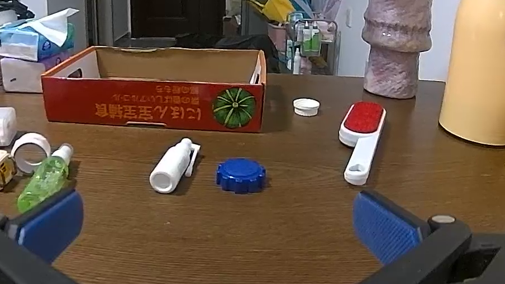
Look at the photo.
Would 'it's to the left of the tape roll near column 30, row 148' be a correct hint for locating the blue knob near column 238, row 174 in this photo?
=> no
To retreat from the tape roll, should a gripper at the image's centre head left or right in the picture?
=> right
